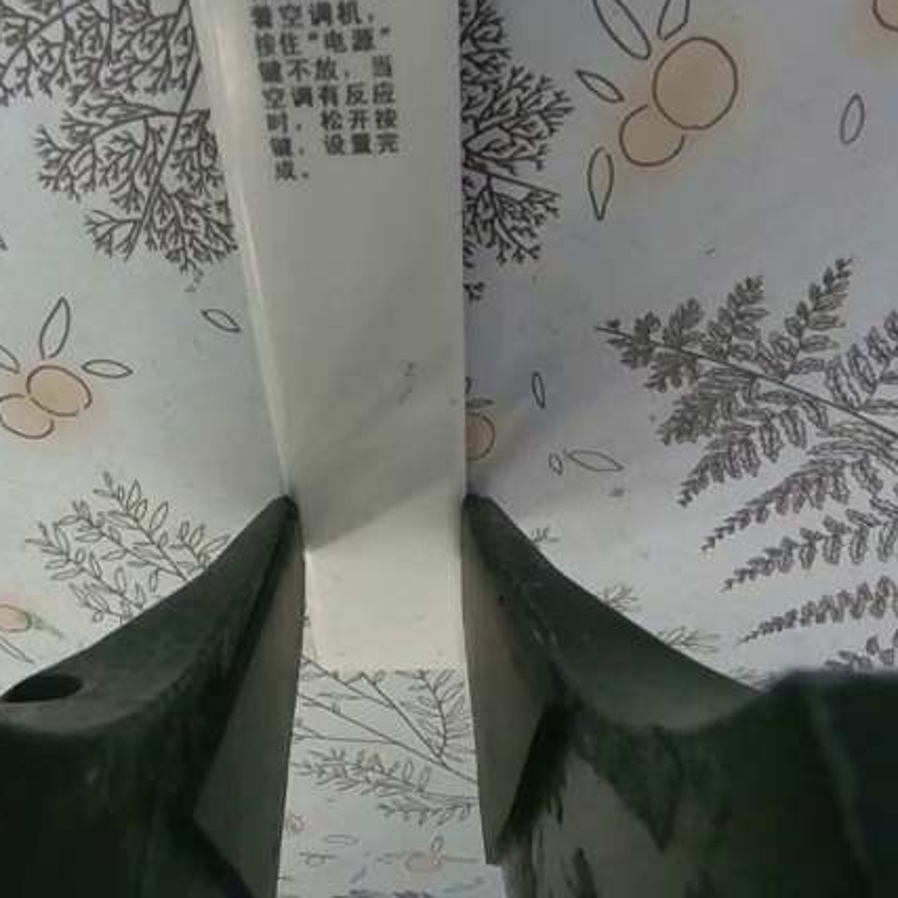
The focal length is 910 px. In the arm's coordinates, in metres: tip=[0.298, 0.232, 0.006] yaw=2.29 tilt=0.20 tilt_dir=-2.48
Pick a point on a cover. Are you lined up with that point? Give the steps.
Cover: pixel (352, 202)
Spot straight below the gripper: (382, 515)
Offset right in the image ≈ -0.003 m
Offset up in the image ≈ 0.057 m
Image right, in the arm's axes = (cos(yaw), sin(yaw)) = (cos(2.29), sin(2.29)) = (-0.659, 0.752)
Image up, in the arm's axes = (-sin(yaw), cos(yaw)) = (-0.752, -0.659)
Move = offset right * image right + offset up * image up = -0.003 * (-0.659, 0.752) + 0.057 * (-0.752, -0.659) = (-0.041, -0.040) m
Target = tip + move = (0.298, 0.232) + (-0.041, -0.040) = (0.257, 0.192) m
Length of the move = sqrt((-0.041)^2 + (-0.040)^2) = 0.057 m
Lined up (within 0.02 m)? 0.057 >= 0.02, so no
